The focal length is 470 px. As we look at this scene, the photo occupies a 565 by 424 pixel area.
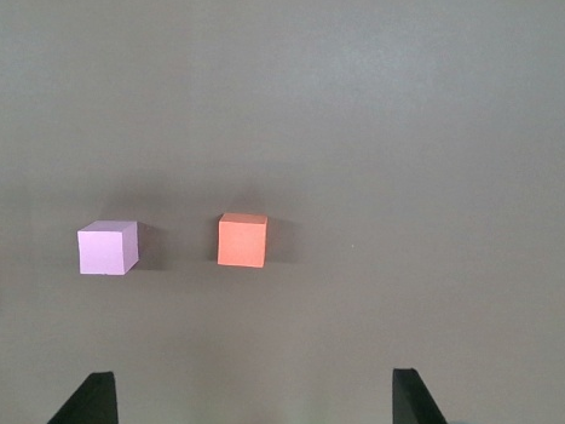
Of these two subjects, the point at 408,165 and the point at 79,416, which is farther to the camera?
the point at 408,165

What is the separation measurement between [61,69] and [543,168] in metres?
0.688

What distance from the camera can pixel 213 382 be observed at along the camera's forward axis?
73.2cm

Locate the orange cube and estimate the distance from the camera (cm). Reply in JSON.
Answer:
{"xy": [241, 239], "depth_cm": 62.3}

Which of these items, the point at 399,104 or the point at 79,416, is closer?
the point at 79,416

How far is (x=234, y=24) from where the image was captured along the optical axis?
24.53 inches

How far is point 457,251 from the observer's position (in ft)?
2.243

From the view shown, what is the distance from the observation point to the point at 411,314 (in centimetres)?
70.5

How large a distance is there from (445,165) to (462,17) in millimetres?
198

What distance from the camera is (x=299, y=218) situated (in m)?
0.677

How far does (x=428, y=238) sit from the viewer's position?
680 mm

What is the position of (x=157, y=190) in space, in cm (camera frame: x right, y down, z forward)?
(-17.8, -3.0, 67.1)

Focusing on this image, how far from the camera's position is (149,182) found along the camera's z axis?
0.669 meters

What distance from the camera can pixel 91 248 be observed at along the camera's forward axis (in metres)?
0.622

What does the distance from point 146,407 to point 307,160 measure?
46.5 cm

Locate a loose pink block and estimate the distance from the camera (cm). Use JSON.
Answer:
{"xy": [107, 246], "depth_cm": 62.1}

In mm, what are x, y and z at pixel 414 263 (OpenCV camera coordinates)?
(194, 76, 689)

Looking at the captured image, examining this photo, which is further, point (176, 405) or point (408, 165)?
point (176, 405)

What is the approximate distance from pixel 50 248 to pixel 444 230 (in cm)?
57.9
